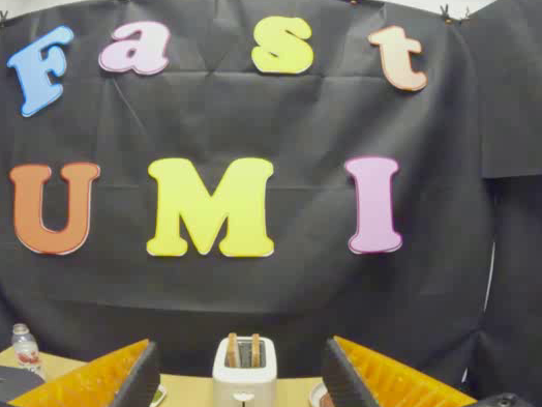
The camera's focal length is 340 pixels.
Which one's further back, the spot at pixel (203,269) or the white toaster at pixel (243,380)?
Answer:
The spot at pixel (203,269) is farther.
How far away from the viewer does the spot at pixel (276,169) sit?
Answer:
Depth: 98.1 centimetres.
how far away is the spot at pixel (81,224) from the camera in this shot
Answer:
Close to 86.6 centimetres.
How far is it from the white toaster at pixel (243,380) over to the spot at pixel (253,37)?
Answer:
That's roughly 114.0 centimetres.
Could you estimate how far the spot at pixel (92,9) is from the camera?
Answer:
About 91.3 centimetres from the camera.
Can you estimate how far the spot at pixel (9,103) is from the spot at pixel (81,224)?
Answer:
~57.4 centimetres
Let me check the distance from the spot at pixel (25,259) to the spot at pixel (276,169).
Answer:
Around 85.1 centimetres.
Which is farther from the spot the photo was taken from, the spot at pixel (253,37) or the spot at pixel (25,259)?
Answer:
That's the spot at pixel (253,37).
